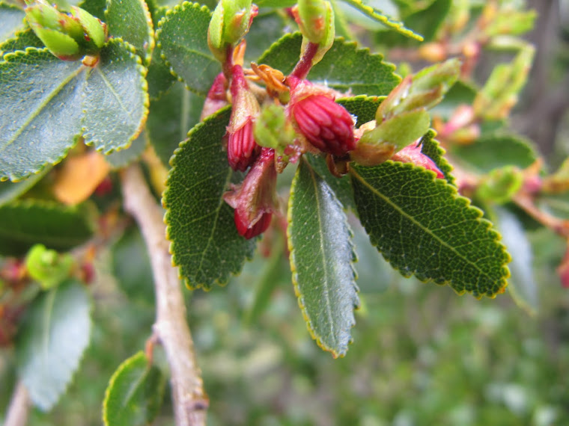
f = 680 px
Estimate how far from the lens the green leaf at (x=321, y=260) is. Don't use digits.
three inches
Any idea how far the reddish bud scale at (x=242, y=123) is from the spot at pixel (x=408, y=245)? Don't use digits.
one inch
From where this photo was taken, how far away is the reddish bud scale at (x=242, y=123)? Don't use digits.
three inches
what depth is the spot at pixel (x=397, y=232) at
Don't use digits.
three inches
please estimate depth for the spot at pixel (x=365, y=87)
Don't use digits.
three inches
